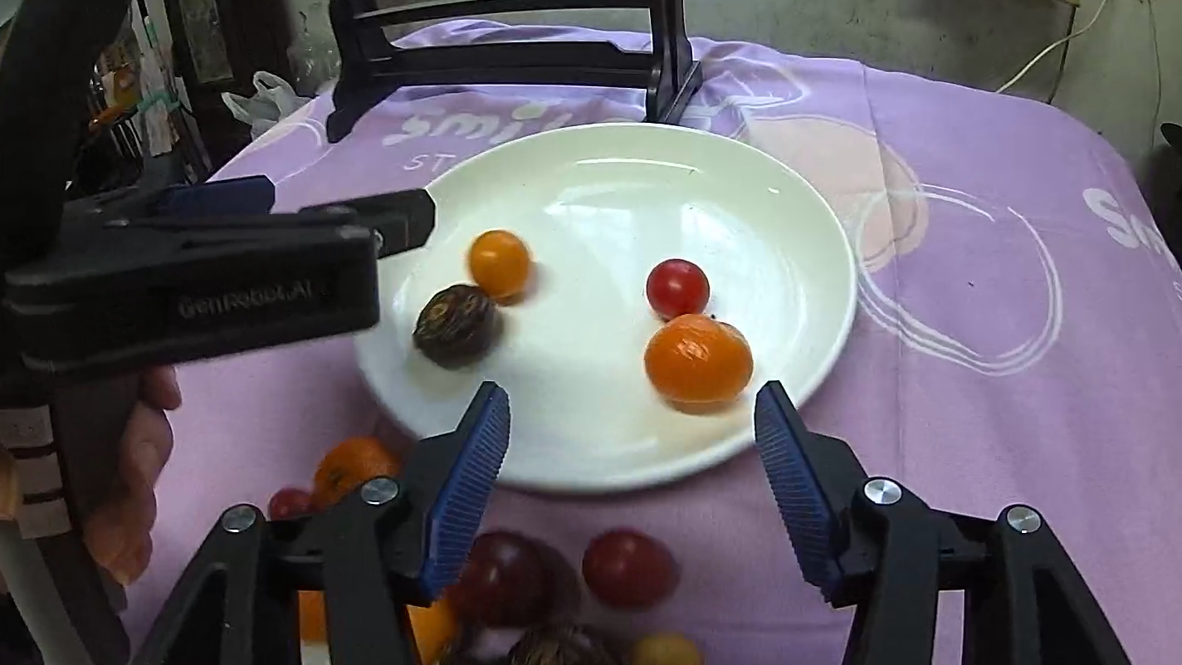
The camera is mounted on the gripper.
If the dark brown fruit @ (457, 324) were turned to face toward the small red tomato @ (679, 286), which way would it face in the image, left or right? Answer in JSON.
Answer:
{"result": "right"}
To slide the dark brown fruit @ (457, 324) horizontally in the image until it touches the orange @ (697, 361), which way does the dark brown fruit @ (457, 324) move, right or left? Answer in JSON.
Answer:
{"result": "right"}
